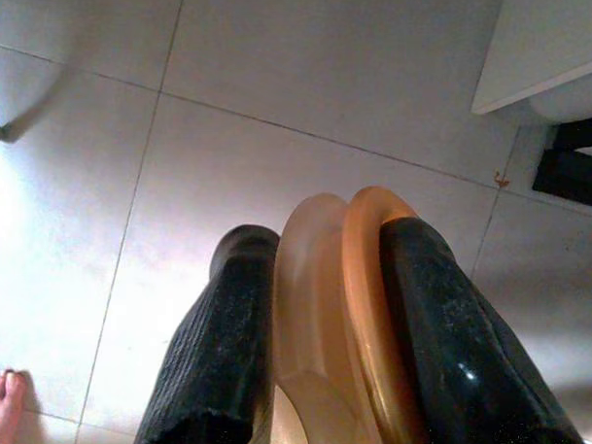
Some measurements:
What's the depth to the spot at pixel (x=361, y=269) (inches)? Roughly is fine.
3 inches
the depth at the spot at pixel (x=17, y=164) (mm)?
624 millimetres
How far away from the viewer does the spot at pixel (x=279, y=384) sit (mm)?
73 millimetres
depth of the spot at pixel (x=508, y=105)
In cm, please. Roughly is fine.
59 centimetres
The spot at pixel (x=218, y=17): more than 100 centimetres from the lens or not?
no
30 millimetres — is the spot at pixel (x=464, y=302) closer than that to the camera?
no
